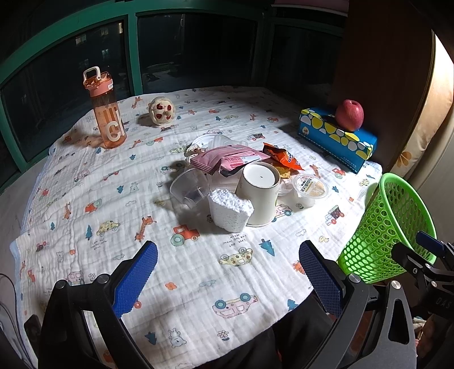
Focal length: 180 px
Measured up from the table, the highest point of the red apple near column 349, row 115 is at 0.161 m.
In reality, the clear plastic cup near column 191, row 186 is 0.059 m wide.
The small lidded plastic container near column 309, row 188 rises 0.037 m from the table.
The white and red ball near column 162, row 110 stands 0.082 m high.
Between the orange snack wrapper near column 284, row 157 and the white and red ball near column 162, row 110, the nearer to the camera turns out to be the orange snack wrapper.
